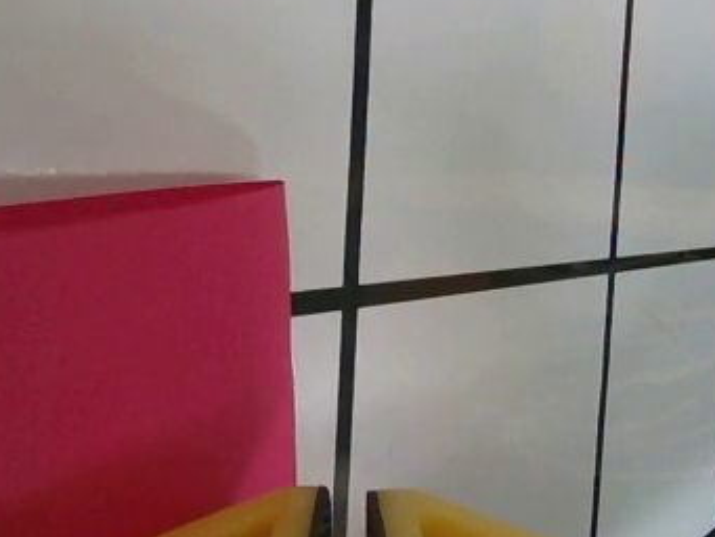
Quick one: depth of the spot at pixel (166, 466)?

From the lens, the spot at pixel (166, 466) is about 98 mm away.

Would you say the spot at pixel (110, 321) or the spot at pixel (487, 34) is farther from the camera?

Of the spot at pixel (110, 321) and the spot at pixel (487, 34), the one sitting further away is the spot at pixel (487, 34).

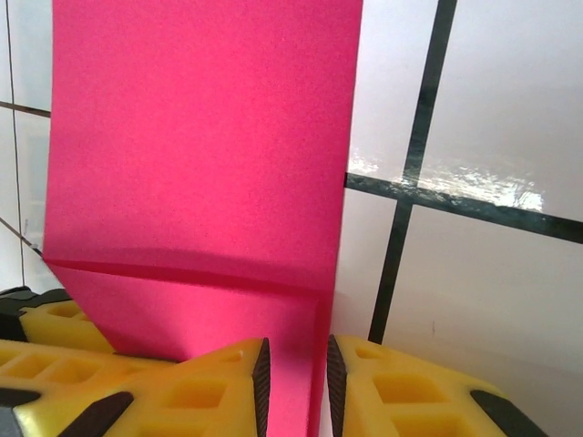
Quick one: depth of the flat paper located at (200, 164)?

From the lens, the flat paper located at (200, 164) is about 116 mm away.

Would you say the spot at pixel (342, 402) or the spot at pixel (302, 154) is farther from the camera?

Of the spot at pixel (342, 402) and the spot at pixel (302, 154), the one sitting further away is the spot at pixel (302, 154).

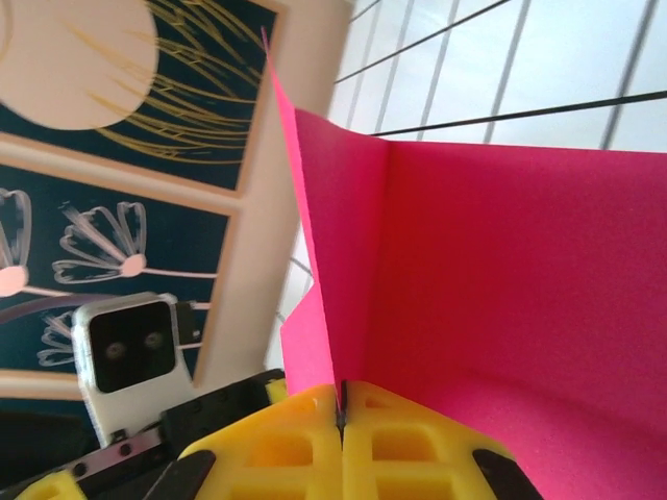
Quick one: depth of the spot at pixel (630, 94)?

From the lens, the spot at pixel (630, 94) is about 224 mm away.

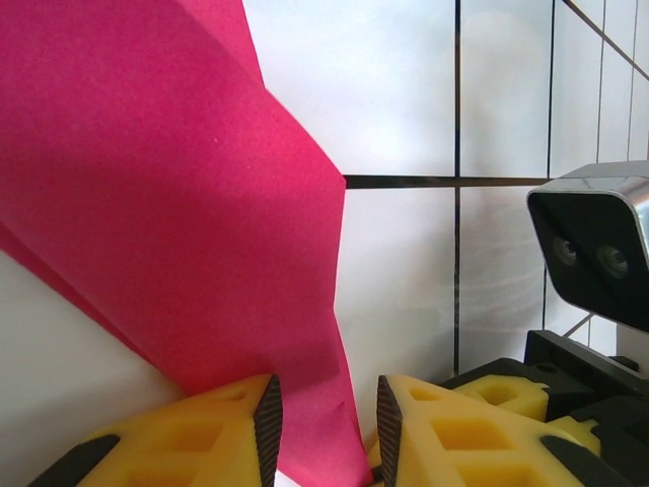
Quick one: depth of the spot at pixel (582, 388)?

From the lens, the spot at pixel (582, 388) is about 125 mm away.

